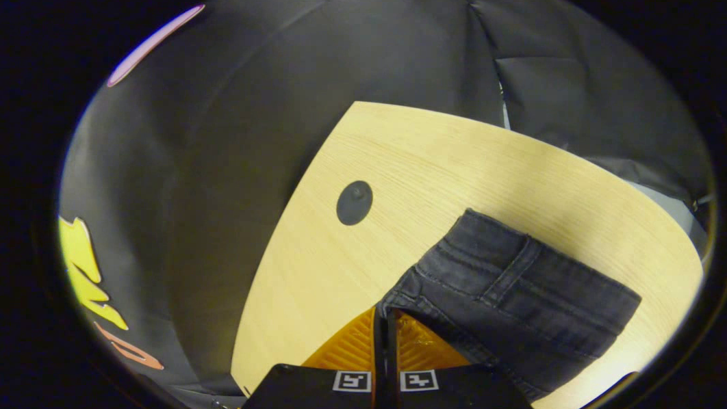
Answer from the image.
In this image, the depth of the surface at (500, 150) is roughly 16 centimetres.
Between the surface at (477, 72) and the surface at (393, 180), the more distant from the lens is the surface at (477, 72).
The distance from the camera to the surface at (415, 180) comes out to 21 centimetres.
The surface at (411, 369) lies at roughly 7 centimetres from the camera.
